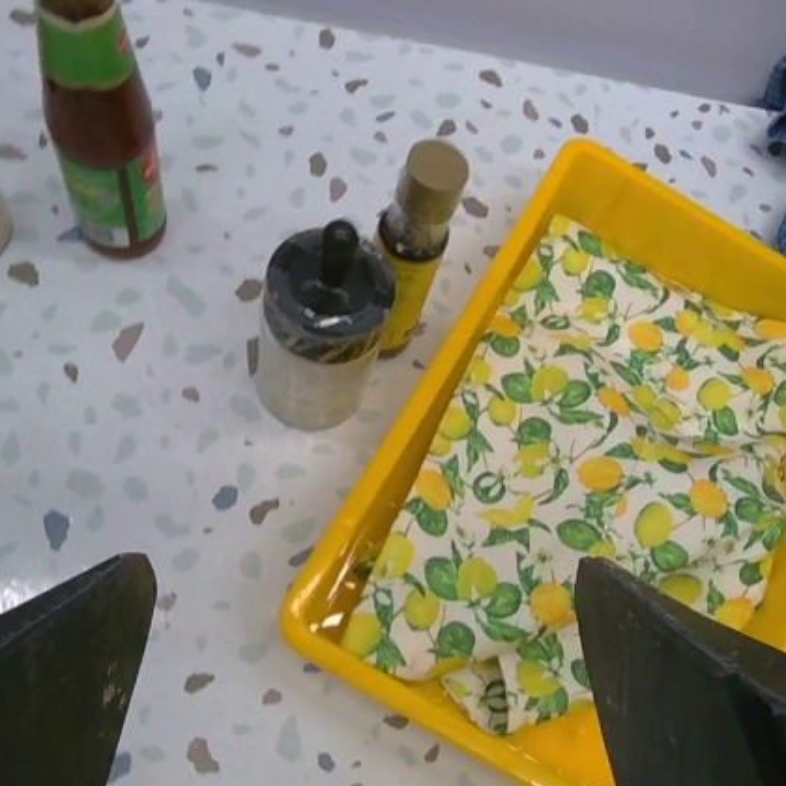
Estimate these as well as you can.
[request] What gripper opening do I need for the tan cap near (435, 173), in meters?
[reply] ~0.027 meters
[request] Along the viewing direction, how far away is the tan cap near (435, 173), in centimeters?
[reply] ~32.4 centimeters
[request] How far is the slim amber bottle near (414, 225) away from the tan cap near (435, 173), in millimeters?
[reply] ~29 millimeters
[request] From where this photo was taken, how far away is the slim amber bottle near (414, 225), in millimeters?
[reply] ~346 millimeters
